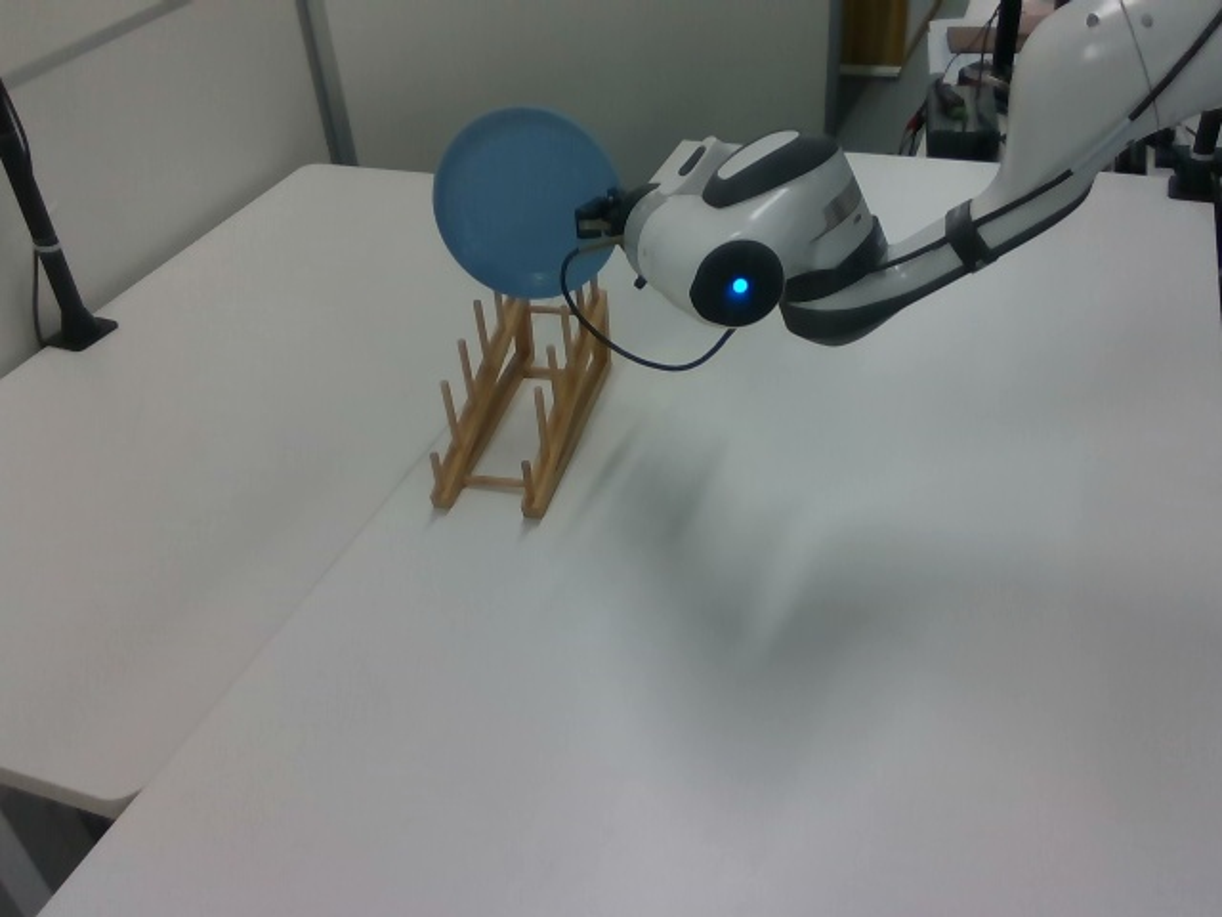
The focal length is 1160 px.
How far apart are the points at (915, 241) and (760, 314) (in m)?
0.16
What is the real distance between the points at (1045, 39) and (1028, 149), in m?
0.08
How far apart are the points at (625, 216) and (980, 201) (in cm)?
30.2
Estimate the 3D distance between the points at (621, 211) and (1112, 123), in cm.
41.4
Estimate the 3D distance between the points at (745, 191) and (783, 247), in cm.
5.7
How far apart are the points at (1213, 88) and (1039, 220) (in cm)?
14.4
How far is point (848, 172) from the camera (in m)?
0.91
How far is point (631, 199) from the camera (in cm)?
104.3
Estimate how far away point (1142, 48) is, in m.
0.79
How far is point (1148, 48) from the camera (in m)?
0.78
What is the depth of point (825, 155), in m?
0.89
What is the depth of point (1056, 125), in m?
0.82
